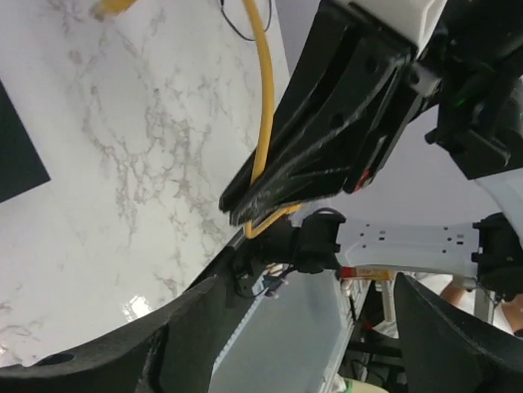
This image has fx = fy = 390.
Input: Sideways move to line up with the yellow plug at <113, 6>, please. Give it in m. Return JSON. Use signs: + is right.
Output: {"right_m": -0.187}
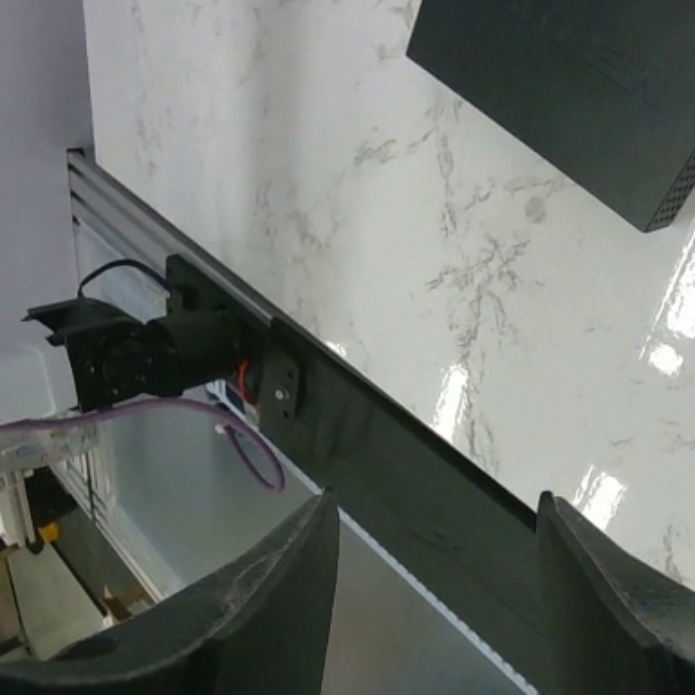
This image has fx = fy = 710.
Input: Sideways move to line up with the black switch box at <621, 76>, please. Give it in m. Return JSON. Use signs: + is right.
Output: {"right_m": 0.075}
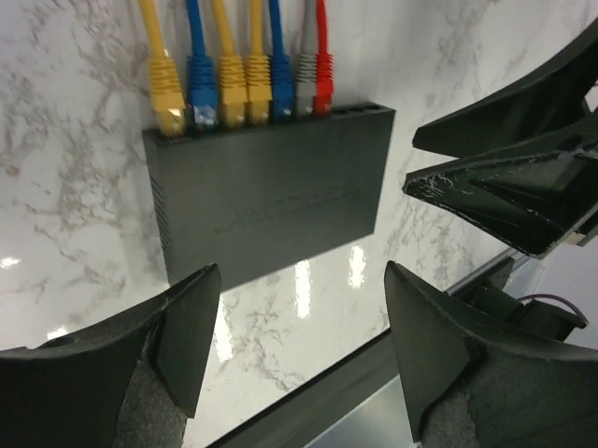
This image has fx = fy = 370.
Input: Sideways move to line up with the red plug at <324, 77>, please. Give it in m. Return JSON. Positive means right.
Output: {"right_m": 0.013}
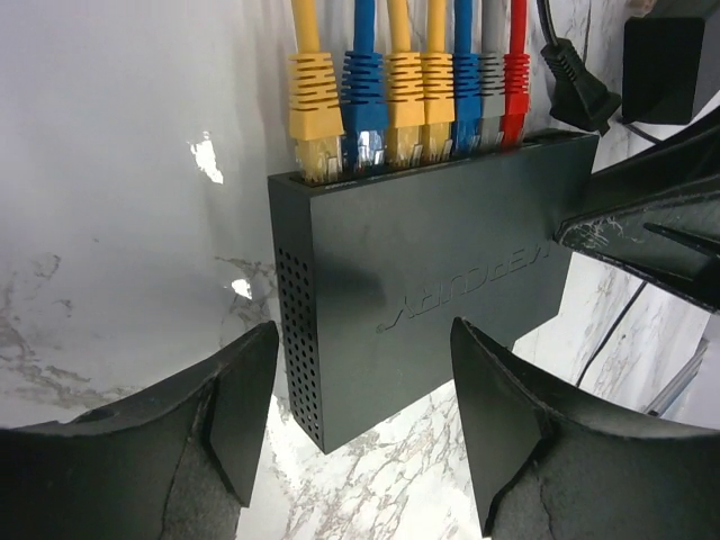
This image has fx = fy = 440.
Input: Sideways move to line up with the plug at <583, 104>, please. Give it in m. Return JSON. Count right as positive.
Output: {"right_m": 0.097}
